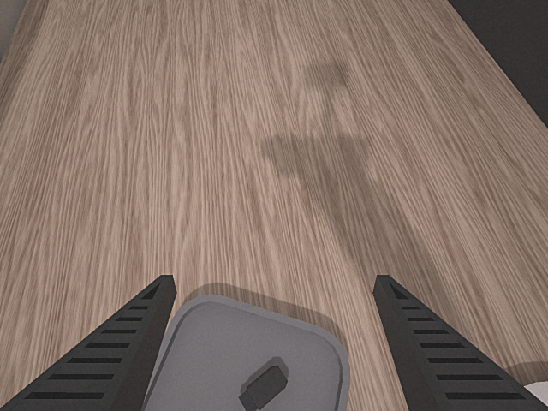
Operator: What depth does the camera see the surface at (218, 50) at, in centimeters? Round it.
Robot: It's about 59 cm away.
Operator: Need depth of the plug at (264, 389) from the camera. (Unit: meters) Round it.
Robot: The depth is 0.31 m.
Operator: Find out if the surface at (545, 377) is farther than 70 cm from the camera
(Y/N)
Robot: N
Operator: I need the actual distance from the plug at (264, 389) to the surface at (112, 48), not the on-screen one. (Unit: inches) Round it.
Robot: approx 25 in
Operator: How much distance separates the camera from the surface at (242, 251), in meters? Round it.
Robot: That's 0.39 m.
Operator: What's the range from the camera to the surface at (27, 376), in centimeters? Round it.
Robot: Roughly 32 cm from the viewpoint.
